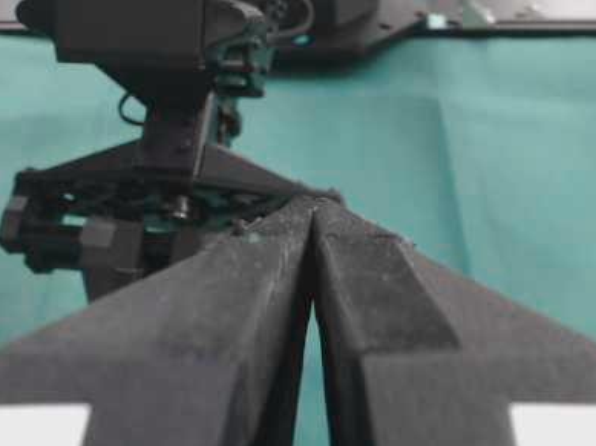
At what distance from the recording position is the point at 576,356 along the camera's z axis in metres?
0.060

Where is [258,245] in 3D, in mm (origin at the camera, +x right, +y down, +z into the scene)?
(-4, 2, 93)

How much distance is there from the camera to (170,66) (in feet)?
1.058

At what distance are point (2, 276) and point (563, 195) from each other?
0.318m

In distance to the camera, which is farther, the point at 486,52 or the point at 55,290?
the point at 486,52

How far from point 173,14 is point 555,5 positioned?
0.503 metres

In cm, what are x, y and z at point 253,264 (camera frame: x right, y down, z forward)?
(-0.4, 0.4, 8.7)

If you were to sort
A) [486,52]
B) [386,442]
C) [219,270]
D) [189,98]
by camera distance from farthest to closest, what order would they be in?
[486,52], [189,98], [219,270], [386,442]

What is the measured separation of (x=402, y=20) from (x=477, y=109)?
101 mm

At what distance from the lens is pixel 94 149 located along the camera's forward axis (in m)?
0.600

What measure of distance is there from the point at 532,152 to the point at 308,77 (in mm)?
161

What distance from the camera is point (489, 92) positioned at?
2.127ft

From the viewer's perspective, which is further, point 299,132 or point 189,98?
point 299,132

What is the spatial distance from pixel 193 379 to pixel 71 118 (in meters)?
0.587

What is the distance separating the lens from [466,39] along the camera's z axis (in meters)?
0.707

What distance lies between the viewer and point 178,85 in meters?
0.341

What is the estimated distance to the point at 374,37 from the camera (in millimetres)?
668

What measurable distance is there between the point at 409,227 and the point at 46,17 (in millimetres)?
268

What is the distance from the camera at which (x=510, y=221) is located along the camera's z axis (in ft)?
1.799

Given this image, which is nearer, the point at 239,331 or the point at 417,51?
the point at 239,331

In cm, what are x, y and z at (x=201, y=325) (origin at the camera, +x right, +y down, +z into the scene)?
(-0.7, 0.7, 6.8)

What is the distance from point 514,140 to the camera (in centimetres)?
60.9

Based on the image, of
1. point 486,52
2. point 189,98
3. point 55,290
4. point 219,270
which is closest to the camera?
point 219,270
